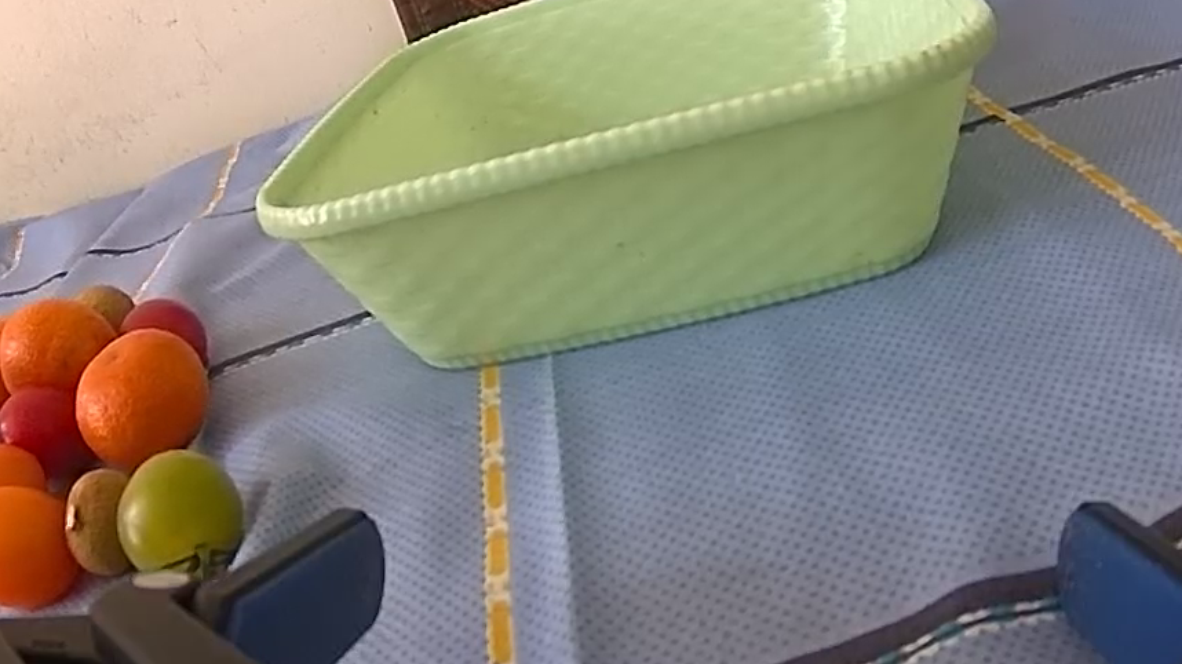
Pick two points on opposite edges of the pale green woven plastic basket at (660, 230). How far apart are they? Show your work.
True size ≈ 15.2 cm
Edge pixels: (280, 240), (974, 71)
Size in pixels = √((974 - 280)² + (240 - 71)²) = 714 px
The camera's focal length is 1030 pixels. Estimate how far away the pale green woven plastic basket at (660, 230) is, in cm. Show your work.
Distance from the camera = focal length · true size / size in pixels = 1030 · 15.2 / 714 = 21.9 cm
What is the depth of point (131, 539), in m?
0.184
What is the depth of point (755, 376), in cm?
21.2
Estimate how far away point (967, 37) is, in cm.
20.5
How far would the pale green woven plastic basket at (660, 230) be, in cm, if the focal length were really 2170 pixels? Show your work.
Distance from the camera = focal length · true size / size in pixels = 2170 · 15.2 / 714 = 46.2 cm
